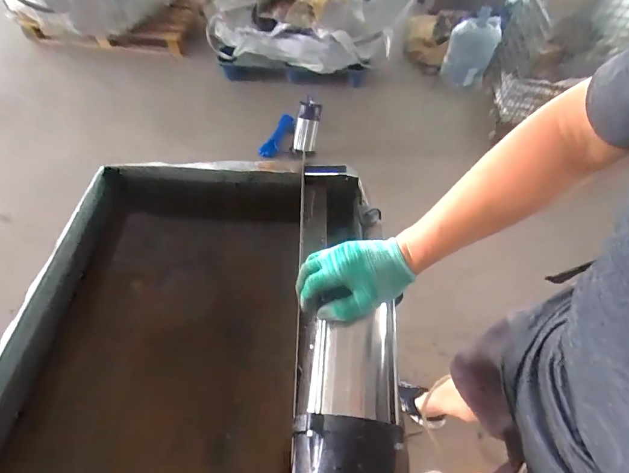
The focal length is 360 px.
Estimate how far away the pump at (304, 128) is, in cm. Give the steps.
Edge pixels: (310, 97), (301, 153)
Real size ~ 29.6 cm
Size in pixels = sqrt((310 - 301)**2 + (153 - 97)**2) = 57 px
Distance = focal length * real size / size in pixels = 360 * 29.6 / 57 = 186.9 cm
